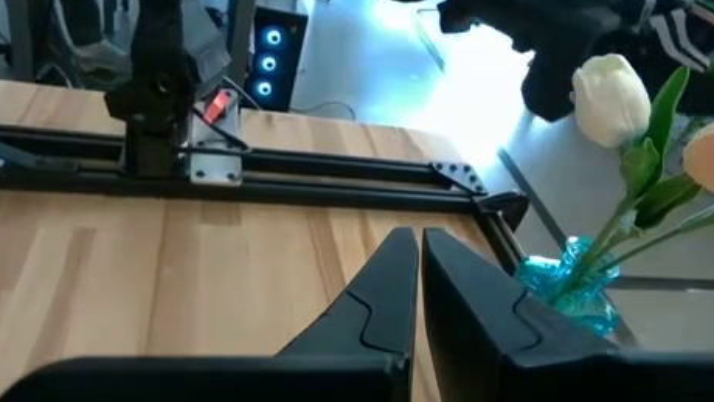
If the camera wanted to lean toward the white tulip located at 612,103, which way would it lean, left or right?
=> right
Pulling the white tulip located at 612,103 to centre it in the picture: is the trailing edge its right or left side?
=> right
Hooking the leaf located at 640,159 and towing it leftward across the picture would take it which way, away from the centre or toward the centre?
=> toward the centre
